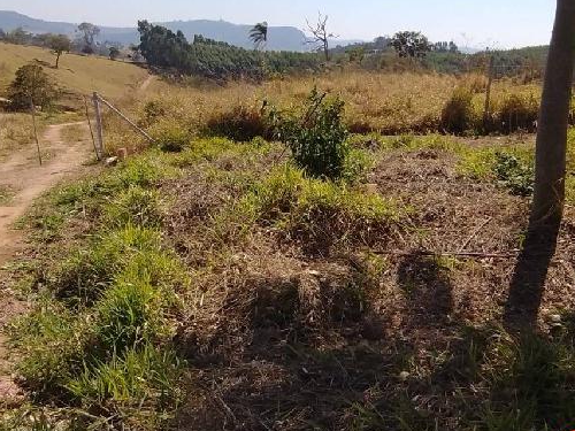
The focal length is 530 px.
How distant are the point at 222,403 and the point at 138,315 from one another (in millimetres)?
1112

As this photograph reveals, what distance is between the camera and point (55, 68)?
48217 mm

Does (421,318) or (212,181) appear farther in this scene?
(212,181)

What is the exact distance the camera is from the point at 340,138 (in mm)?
6127

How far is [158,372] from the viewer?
294 cm

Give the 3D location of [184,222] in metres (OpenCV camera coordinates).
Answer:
(-0.96, 0.06, 5.10)

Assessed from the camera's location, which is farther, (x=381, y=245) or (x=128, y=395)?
(x=381, y=245)

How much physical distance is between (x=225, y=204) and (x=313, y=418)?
9.68 feet

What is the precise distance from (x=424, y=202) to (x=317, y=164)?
1445mm

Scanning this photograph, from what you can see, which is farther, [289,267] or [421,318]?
[289,267]

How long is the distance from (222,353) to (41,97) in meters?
27.8

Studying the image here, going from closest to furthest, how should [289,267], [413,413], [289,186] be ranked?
[413,413]
[289,267]
[289,186]

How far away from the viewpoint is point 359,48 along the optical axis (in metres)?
20.7

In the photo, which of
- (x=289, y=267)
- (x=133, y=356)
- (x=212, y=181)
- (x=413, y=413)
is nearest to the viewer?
(x=413, y=413)

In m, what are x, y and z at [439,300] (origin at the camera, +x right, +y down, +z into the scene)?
(1.03, 0.57, 3.54)

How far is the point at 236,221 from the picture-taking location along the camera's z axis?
475cm

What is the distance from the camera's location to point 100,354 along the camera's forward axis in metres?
3.30

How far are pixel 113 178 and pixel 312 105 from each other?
280 cm

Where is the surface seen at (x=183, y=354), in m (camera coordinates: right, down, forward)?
(-0.60, 0.81, 3.20)

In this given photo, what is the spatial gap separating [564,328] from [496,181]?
271 centimetres

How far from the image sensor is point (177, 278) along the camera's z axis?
4.01m

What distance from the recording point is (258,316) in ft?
11.4

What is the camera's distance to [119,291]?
11.9ft
